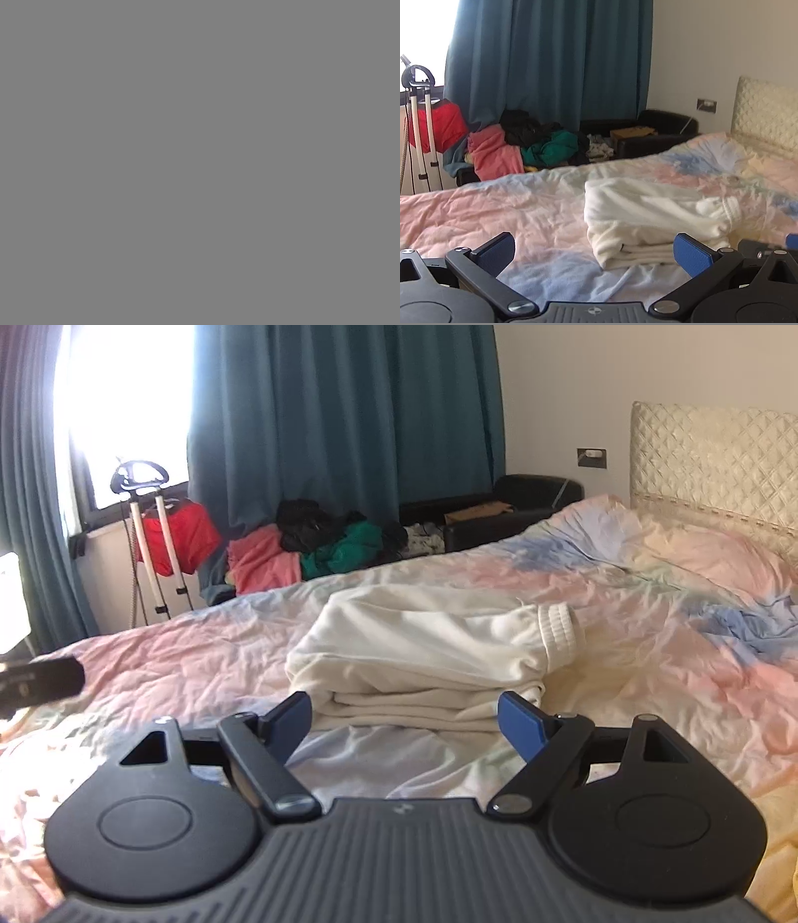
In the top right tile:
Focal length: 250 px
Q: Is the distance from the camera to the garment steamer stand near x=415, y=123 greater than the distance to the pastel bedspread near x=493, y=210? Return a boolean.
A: true
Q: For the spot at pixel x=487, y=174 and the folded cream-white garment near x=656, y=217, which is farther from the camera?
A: spot at pixel x=487, y=174
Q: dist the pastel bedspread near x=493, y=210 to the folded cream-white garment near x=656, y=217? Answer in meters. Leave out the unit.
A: 0.415
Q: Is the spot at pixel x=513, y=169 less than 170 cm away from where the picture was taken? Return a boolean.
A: true
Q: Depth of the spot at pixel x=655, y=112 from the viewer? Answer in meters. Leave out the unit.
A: 2.095
